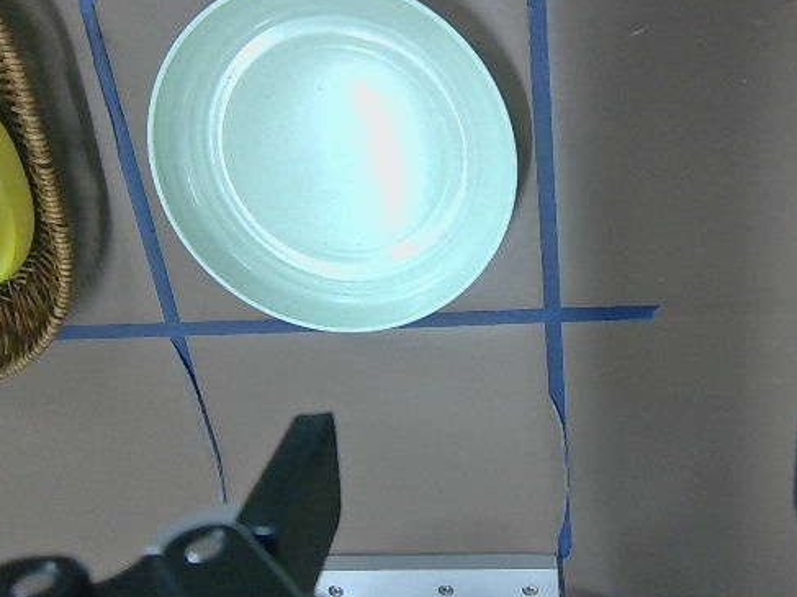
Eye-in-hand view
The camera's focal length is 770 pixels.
Before the grasp: does the plate at pixel (331, 146) fit within a 38 cm grip aperture?

Yes

Guess how far the plate at pixel (331, 146) is from the lens. I need it in centimetres. Digits only.

41.8

